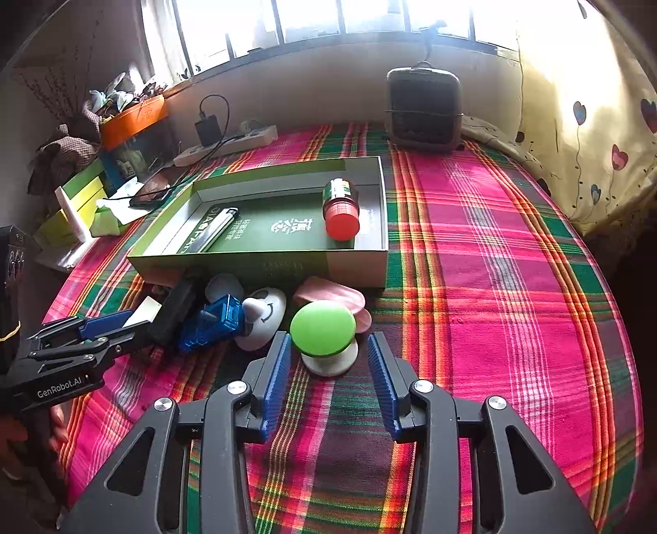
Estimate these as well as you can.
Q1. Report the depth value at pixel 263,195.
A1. 28.7cm

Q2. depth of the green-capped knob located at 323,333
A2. 11.7cm

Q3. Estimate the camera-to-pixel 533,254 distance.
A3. 17.0cm

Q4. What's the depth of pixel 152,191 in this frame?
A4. 35.7cm

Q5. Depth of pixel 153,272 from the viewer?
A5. 19.3cm

